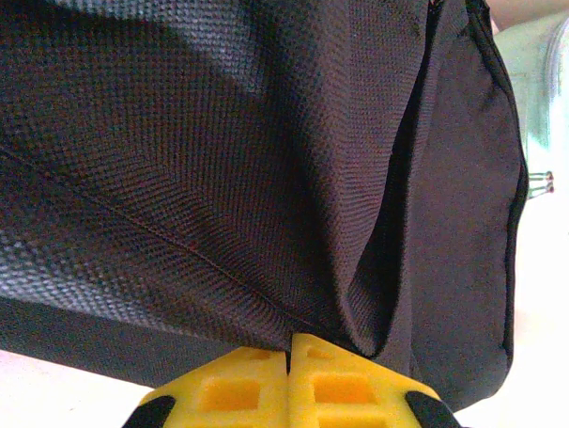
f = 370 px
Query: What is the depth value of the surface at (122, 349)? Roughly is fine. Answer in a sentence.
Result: The range from the camera to the surface at (122, 349) is 12 cm.
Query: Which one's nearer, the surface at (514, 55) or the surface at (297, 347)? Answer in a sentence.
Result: In the comparison between the surface at (514, 55) and the surface at (297, 347), the closer to the camera is the surface at (297, 347).
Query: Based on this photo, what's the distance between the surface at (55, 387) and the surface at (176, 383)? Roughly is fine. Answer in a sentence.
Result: From the surface at (55, 387) to the surface at (176, 383) it is 13 cm.
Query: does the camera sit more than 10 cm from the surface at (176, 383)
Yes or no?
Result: No.
